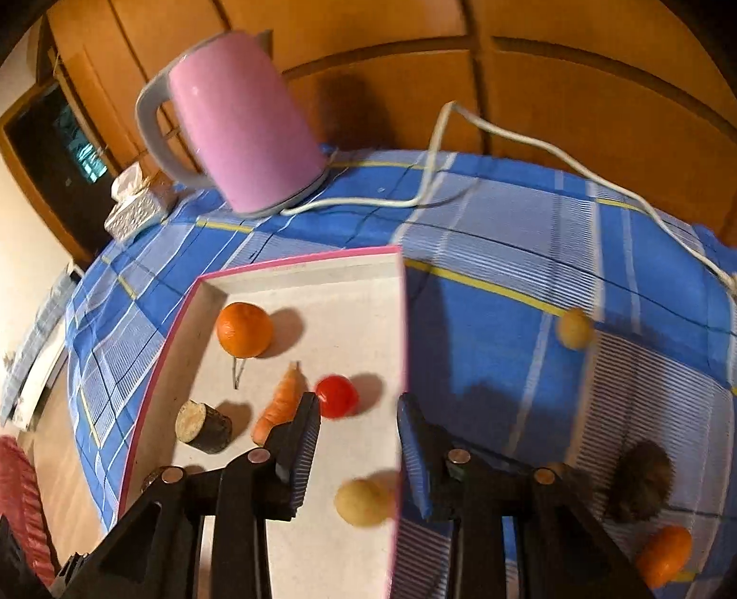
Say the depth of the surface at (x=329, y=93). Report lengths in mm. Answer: 368 mm.
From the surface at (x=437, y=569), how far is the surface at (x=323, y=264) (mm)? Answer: 215 mm.
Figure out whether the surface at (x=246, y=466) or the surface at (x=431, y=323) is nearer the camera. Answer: The surface at (x=246, y=466).
